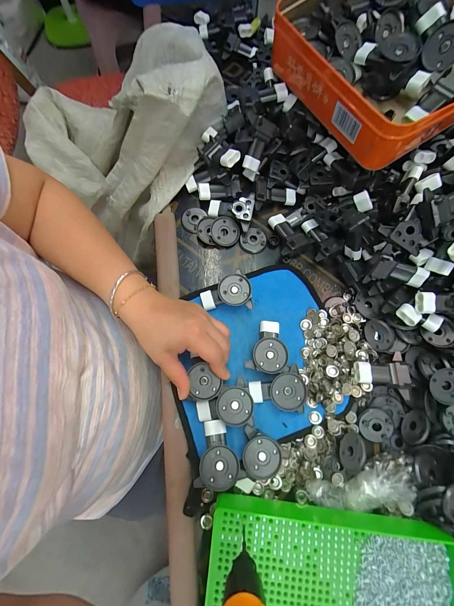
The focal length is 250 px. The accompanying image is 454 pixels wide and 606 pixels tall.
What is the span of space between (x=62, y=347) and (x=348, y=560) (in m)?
0.363

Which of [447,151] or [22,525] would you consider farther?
[447,151]

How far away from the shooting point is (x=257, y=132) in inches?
13.65

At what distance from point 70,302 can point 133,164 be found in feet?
0.730

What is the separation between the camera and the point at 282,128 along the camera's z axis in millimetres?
350

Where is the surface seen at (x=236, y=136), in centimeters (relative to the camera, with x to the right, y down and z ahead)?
(1.4, -23.8, 35.8)

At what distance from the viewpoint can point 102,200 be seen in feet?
1.429

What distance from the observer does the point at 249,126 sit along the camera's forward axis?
35.1 cm

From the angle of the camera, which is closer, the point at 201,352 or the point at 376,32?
the point at 201,352

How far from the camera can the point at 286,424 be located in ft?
1.005

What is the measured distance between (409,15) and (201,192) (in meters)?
0.372

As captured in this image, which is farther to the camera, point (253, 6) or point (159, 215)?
point (253, 6)

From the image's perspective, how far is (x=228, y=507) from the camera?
0.269m

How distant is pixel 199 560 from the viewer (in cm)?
27.2

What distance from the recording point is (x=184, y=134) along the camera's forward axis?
15.28 inches

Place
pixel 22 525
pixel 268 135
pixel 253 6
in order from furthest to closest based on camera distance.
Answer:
pixel 253 6
pixel 268 135
pixel 22 525

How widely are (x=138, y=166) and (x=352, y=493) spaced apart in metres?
0.497

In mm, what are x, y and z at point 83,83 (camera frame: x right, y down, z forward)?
(-458, -701, 796)

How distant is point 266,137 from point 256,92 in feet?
0.222

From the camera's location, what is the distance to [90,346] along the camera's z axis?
286 millimetres

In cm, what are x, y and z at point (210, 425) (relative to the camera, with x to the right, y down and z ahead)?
(-2.0, 14.4, 29.2)

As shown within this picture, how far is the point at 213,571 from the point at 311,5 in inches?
27.91

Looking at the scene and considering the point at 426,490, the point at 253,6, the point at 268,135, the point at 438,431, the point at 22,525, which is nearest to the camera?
the point at 22,525
